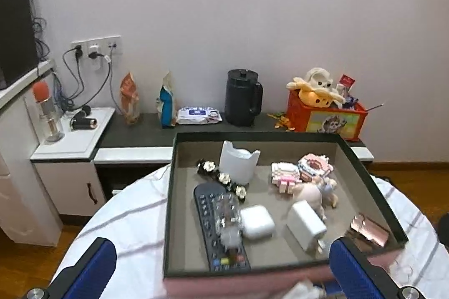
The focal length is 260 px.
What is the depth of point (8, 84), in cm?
70.1
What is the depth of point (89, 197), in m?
1.01
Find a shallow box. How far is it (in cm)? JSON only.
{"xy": [227, 282], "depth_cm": 22.8}
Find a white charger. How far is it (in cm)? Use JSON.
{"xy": [303, 224], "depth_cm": 28.5}
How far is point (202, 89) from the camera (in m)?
1.15
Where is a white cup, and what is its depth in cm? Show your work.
Position in the image: (237, 162)
Endpoints: (220, 158), (255, 169)
Size in pixels = √((255 - 220)² + (169 - 158)²) = 37 px
Real size ≈ 5.2 cm
Depth = focal length · real size / size in pixels = 260 · 5.2 / 37 = 36.5 cm
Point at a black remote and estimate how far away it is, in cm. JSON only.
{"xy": [218, 229], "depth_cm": 28.0}
